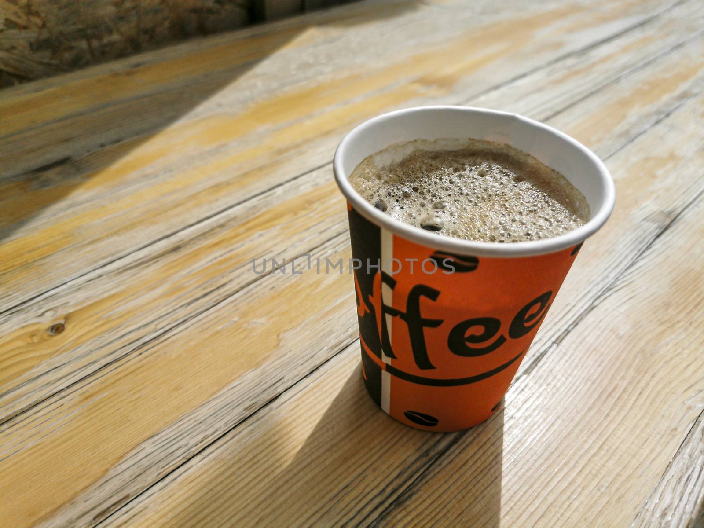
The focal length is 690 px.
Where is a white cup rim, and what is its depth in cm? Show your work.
Location: (474, 245)
Edge pixels: (335, 175), (610, 213)
Apparent size = sqrt((610 - 335)^2 + (213 - 175)^2) = 278 px
Real size ≈ 7.6 cm
Distance from the camera = focal length * real size / apparent size = 690 * 7.6 / 278 = 18.9 cm
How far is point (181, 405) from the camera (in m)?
0.258
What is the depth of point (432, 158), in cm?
25.0
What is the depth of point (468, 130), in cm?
24.4
